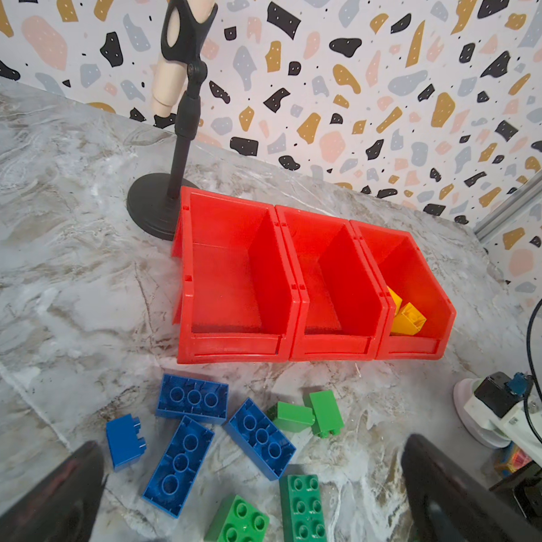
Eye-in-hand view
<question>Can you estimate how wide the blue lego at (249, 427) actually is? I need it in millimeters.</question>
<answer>Probably around 38 millimeters.</answer>
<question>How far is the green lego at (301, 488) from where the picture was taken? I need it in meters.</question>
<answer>The camera is 0.270 meters from the green lego at (301, 488).</answer>
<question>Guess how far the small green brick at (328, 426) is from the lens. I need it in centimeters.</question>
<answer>It's about 32.1 centimeters away.</answer>
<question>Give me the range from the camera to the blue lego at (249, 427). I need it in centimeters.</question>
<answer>29.2 centimeters, roughly.</answer>
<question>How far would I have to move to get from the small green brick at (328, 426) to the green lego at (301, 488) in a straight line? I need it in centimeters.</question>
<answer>Looks like 6.9 centimeters.</answer>
